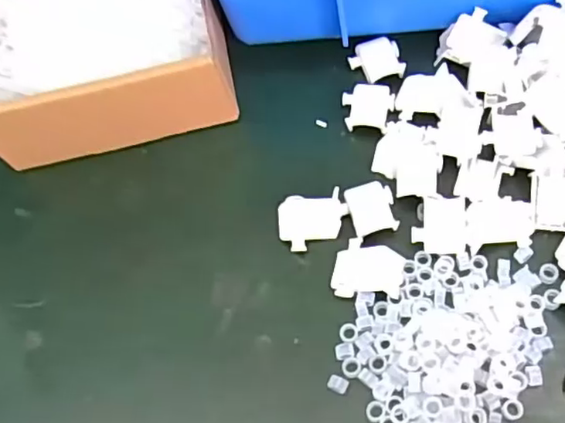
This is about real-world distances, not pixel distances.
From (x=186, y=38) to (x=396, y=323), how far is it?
189 mm

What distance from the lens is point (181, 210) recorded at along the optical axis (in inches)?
13.37

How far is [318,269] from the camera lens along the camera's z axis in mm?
306

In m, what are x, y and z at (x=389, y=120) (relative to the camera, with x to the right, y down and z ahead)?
(0.060, -0.051, 0.335)

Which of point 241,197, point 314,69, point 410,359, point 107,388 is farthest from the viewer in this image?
point 314,69

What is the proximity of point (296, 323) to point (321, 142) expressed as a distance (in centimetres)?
10.5

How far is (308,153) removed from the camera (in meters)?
0.342

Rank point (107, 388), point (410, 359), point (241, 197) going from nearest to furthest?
point (410, 359) < point (107, 388) < point (241, 197)

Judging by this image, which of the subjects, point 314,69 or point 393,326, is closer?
point 393,326

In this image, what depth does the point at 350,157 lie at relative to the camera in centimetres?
33.6

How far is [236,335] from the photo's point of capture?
0.988ft

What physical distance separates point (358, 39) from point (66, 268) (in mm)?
204

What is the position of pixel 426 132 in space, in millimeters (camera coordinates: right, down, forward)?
(78, -43, 322)

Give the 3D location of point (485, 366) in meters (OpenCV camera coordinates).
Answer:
(0.091, 0.069, 0.264)

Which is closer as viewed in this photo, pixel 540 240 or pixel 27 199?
pixel 540 240

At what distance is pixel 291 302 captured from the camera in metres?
0.302

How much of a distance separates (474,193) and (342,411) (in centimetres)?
12.3

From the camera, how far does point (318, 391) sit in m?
0.279

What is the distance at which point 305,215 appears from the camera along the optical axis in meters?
0.317

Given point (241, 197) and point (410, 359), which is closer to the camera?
point (410, 359)

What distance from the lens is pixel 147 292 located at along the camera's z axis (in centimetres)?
32.0

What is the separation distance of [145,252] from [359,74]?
15.7 cm

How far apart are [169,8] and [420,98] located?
14.7 centimetres
